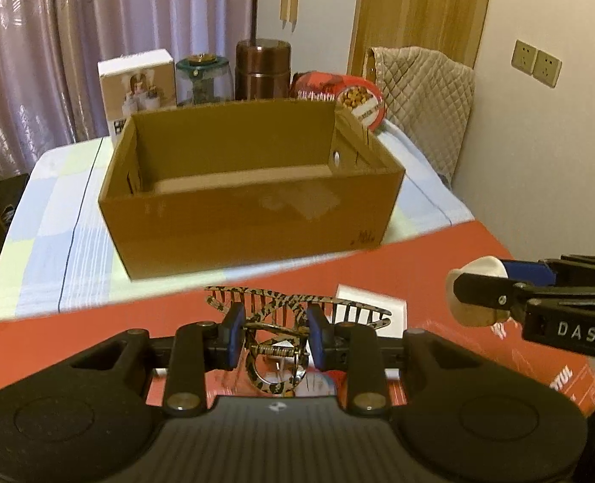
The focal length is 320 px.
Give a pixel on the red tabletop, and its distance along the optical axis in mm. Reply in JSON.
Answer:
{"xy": [72, 337], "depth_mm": 286}

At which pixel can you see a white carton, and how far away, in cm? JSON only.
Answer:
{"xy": [138, 85], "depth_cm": 44.1}

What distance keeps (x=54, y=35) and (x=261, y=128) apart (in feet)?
3.977

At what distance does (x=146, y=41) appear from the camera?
3.516 ft

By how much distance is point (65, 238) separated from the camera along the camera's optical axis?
15.05 inches

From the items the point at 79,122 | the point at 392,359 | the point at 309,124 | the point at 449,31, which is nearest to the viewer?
the point at 392,359

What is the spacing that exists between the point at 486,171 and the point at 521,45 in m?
0.449

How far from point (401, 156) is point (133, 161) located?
51.2 centimetres

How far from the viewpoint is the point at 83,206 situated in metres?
0.433

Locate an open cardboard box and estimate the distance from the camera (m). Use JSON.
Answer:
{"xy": [251, 213], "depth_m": 0.326}

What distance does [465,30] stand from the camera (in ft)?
2.363

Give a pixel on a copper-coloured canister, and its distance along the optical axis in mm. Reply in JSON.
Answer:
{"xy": [264, 68], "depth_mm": 534}

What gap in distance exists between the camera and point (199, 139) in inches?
18.17

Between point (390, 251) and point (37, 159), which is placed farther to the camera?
point (37, 159)

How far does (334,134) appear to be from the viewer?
51.4 centimetres

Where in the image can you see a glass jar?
(202, 79)

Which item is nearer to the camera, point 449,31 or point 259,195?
point 259,195

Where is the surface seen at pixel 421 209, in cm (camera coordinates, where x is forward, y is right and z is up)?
(51.1, 21.1, 5.4)

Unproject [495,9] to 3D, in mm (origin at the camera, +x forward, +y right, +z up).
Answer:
(654, 646, 719)

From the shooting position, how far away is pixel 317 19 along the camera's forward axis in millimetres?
754

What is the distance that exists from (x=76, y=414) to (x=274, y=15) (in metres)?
1.295

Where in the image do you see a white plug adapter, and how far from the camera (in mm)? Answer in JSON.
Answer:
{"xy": [484, 269], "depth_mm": 203}

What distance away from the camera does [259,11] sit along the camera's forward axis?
3.624 feet
